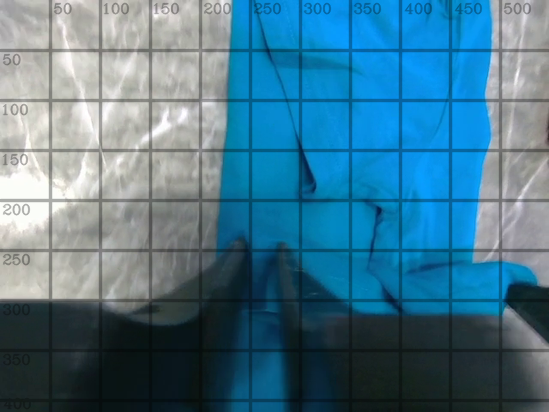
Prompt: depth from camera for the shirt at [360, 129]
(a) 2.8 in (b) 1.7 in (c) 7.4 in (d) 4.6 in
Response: (c) 7.4 in

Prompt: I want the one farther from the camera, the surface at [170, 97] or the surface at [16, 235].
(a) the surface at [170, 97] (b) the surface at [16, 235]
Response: (a) the surface at [170, 97]

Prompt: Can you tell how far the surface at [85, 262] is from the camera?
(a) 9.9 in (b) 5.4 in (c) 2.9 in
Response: (b) 5.4 in

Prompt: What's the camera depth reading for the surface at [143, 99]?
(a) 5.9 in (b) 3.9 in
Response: (a) 5.9 in

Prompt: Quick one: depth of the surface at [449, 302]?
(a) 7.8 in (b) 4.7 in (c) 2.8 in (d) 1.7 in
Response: (a) 7.8 in

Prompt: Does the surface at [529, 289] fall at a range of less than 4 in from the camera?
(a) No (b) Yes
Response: (a) No

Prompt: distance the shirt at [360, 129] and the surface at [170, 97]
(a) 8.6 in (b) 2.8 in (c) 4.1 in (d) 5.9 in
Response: (c) 4.1 in

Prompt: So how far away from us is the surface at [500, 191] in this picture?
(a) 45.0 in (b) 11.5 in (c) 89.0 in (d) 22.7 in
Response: (b) 11.5 in

